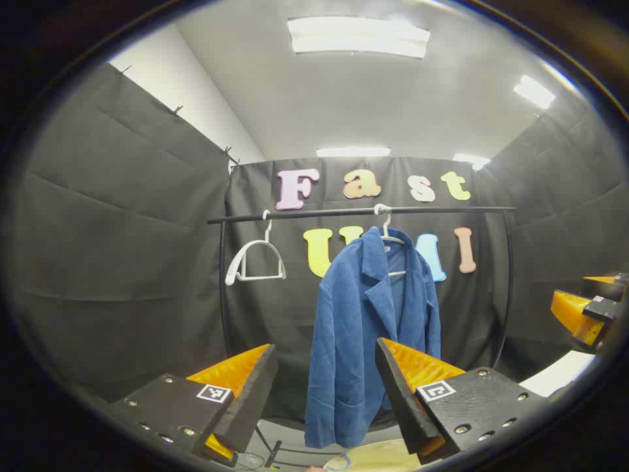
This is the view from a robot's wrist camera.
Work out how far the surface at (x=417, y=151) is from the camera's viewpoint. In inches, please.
101 inches.

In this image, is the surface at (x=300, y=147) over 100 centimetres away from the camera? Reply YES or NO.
YES.

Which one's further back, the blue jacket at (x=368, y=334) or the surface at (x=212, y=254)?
The surface at (x=212, y=254).

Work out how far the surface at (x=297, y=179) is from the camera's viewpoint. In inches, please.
51 inches.

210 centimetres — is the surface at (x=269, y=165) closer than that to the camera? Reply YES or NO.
YES.

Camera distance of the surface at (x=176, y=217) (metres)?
0.87 metres.

